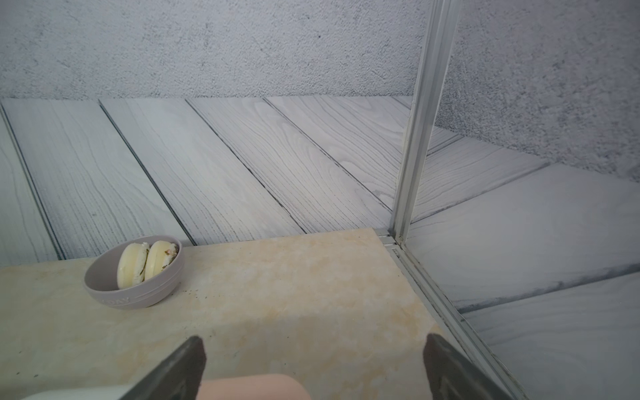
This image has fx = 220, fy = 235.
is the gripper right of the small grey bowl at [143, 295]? Yes
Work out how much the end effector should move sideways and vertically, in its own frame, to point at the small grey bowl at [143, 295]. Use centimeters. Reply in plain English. It's 21.9 cm left and 12.6 cm down in the gripper's frame.
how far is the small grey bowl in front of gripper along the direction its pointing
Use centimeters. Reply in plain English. Close to 14.3 cm.
